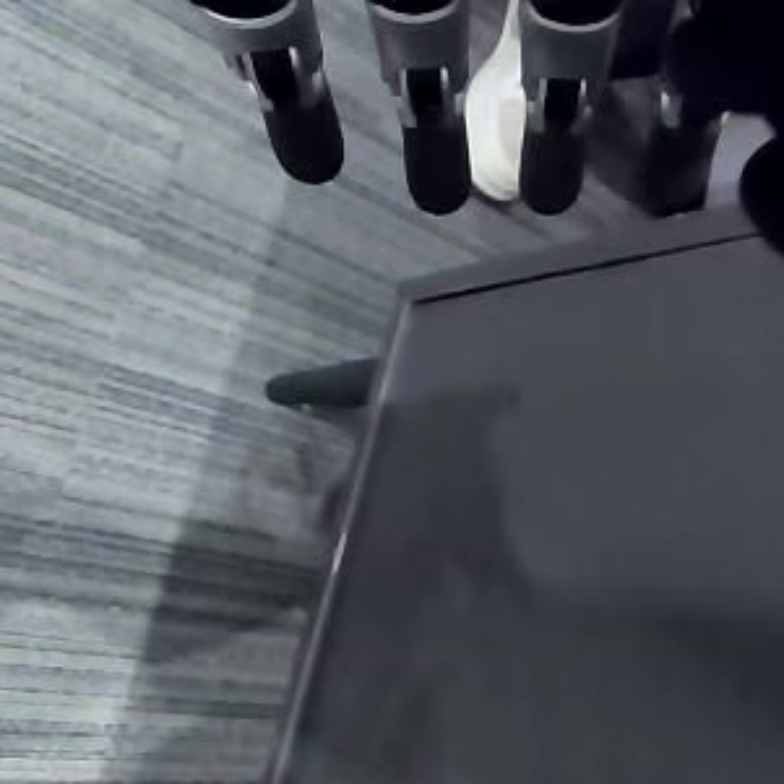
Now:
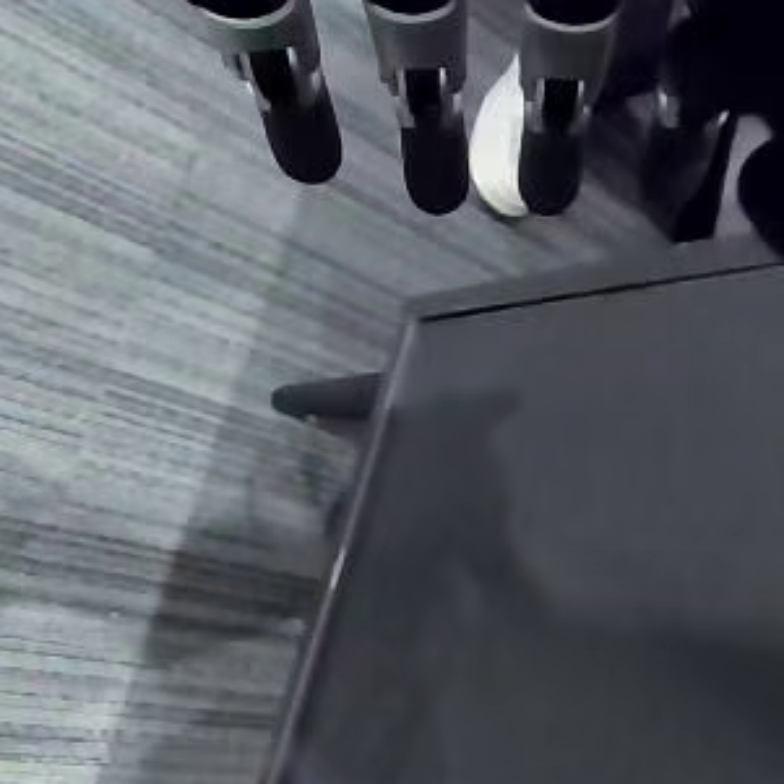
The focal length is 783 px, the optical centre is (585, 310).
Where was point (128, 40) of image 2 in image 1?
[111, 29]
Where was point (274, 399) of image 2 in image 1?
[268, 389]
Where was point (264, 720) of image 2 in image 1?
[269, 710]
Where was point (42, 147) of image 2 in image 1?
[27, 139]
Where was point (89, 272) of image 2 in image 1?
[79, 265]
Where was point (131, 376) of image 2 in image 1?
[124, 369]
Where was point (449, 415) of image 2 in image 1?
[447, 399]
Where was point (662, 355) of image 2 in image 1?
[662, 331]
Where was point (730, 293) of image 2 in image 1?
[729, 266]
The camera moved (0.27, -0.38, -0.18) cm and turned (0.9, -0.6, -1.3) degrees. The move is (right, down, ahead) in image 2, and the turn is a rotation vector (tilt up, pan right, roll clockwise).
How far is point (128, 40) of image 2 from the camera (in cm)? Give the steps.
Match in image 1: (111, 29)
Lens distortion: small
Corrected for the turn = (111, 29) rotated by (-0.9, 0.6, 1.3) degrees = (131, 34)
Disparity in y = 34 - 40 = -6 px, too small to triangulate
Depth by eye ≈ 62.5 cm
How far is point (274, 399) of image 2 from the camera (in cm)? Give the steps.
Match in image 1: (268, 389)
Lens distortion: small
Corrected for the turn = (268, 389) rotated by (-0.9, 0.6, 1.3) degrees = (275, 394)
Disparity in y = 394 - 399 = -5 px, too small to triangulate
Depth by eye ≈ 67.6 cm
